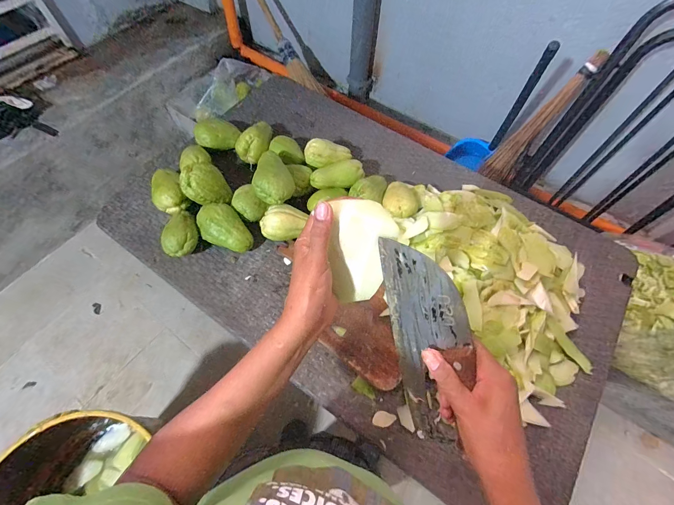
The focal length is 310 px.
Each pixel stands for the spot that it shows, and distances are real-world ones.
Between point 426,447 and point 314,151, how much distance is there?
0.701m

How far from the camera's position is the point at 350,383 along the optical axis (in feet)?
2.078

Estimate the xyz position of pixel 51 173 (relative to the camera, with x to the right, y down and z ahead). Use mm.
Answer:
(-1211, -336, 1313)

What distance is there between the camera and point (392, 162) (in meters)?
0.892

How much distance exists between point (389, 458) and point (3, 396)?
153.2 cm

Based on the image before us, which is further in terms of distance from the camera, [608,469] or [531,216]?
[608,469]

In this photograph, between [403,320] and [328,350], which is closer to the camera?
[403,320]

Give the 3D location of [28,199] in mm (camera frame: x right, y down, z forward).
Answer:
(-1287, -221, 1290)

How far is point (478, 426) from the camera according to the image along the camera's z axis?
0.254 meters

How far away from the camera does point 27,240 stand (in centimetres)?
136.7

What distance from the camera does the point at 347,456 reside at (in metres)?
0.521

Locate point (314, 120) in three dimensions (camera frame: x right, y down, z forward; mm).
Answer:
(-72, -415, 971)

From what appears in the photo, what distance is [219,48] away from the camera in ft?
5.370

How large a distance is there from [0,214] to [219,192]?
3.866 ft

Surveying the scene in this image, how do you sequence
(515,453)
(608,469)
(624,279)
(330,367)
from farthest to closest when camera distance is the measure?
1. (608,469)
2. (624,279)
3. (330,367)
4. (515,453)

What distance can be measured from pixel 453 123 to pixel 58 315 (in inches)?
77.51

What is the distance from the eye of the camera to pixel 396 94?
1.460 m

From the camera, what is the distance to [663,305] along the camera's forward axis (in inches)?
36.93

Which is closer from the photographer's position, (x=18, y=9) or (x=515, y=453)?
(x=515, y=453)

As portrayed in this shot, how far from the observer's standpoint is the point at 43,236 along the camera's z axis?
141.5 cm

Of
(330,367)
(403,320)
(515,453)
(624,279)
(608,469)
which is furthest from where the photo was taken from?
(608,469)

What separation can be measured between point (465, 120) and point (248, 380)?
143.4cm

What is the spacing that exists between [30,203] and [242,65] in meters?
1.084
